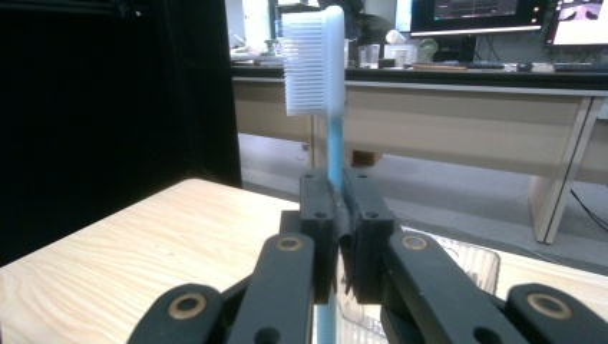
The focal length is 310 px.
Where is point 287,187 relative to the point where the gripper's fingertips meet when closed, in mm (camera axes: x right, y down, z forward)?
(-114, 85, 2003)

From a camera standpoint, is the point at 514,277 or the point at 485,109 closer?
the point at 514,277

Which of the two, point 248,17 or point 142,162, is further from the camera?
point 248,17

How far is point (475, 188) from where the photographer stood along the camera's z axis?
6.497ft

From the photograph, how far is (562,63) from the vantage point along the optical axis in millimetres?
1374

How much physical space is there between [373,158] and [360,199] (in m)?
2.37

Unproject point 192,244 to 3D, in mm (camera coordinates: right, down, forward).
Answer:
(-161, 104, 453)

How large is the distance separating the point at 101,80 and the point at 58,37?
0.19m

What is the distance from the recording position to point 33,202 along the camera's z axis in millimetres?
1094

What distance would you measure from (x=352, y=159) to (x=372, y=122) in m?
0.71

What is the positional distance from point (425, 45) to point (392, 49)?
0.23m

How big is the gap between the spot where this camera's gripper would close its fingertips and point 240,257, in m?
0.34

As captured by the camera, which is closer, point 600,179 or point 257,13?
point 600,179

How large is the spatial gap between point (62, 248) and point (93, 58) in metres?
1.01

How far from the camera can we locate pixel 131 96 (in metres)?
1.33

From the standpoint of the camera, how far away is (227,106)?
1.39 m

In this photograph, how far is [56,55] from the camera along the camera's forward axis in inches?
42.35

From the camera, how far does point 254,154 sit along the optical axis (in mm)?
2728

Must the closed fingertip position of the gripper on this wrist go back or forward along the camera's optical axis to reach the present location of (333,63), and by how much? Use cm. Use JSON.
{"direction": "back", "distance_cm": 2.5}

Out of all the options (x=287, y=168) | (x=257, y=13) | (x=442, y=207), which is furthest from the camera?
(x=257, y=13)

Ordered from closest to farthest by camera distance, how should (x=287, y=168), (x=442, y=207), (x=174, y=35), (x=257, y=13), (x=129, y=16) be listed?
1. (x=129, y=16)
2. (x=174, y=35)
3. (x=442, y=207)
4. (x=287, y=168)
5. (x=257, y=13)

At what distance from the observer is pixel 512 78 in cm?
89.0

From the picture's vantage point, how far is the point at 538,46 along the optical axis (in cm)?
164.0

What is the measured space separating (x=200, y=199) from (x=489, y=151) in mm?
1321

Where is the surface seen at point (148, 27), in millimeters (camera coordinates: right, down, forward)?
(-663, -624, 1324)

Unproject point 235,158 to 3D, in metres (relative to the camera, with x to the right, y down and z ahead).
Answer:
(-0.325, -0.072, 1.507)

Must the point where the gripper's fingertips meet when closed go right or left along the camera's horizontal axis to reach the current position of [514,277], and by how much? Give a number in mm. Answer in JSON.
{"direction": "right", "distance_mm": 242}
